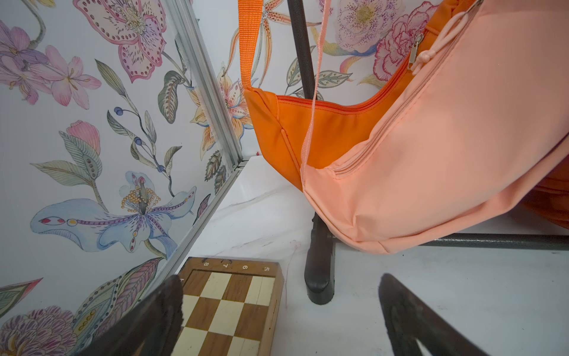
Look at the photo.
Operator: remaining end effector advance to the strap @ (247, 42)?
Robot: 153 mm
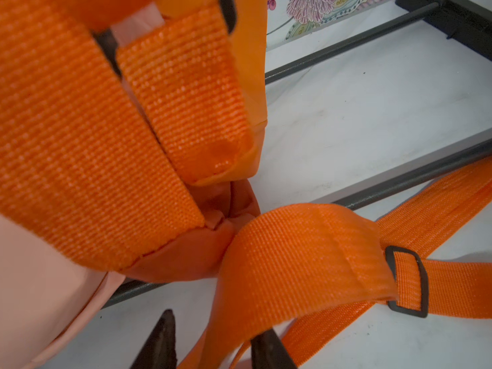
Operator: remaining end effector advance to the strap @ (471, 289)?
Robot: 51 mm
